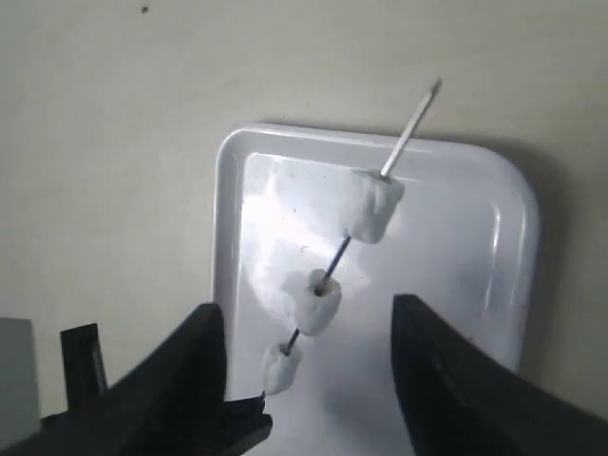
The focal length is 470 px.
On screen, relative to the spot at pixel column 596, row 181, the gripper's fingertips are lower.
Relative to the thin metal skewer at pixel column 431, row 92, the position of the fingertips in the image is lower.
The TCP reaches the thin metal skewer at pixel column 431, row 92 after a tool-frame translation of 5.9 centimeters right, 4.8 centimeters up and 11.9 centimeters forward.
